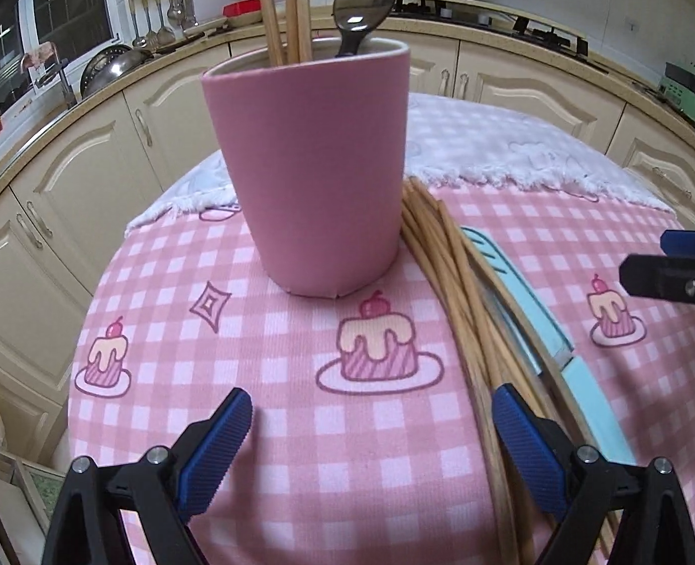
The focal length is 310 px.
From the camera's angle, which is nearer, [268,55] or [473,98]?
[268,55]

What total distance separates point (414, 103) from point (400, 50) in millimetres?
266

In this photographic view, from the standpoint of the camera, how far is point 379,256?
0.492 feet

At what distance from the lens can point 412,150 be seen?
23.8cm

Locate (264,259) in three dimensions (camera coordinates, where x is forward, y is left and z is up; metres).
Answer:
(0.154, 0.042, 0.012)

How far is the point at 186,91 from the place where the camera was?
0.80 metres

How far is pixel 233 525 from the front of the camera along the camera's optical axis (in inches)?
3.55

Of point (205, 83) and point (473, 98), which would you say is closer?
point (205, 83)

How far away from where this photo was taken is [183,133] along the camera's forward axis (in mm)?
886

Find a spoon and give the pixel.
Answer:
(361, 12)

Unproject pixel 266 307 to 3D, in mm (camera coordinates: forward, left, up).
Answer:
(154, 42, -12)

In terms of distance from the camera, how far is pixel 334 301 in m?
0.15

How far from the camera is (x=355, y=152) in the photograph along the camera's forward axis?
0.10m

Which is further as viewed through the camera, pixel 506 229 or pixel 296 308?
pixel 506 229

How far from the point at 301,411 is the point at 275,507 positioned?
0.04 m

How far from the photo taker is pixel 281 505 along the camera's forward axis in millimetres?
96

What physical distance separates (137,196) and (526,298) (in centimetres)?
110.3

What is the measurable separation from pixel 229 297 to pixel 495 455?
15.0 cm
